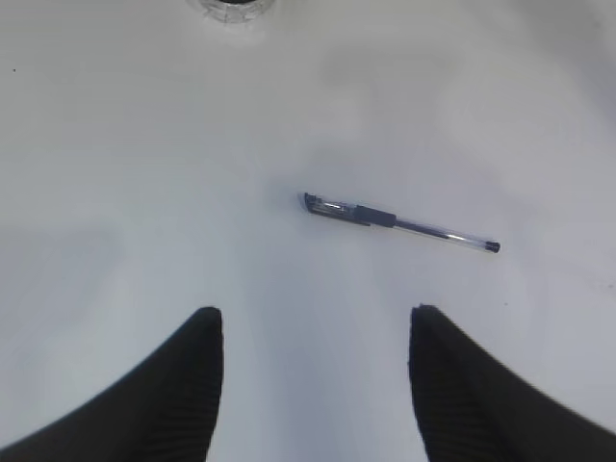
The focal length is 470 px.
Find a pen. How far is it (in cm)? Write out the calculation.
Location: (341, 211)
Edge pixels: (305, 203), (500, 245)
Size in pixels = √((500 − 305)² + (245 − 203)²) = 199 px
Real size ≈ 14.9 cm
Distance from the camera = focal length × real size / size in pixels = 470 × 14.9 / 199 = 35.2 cm
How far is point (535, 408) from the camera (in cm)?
7.4
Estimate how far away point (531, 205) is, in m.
0.369
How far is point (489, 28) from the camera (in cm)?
40.0
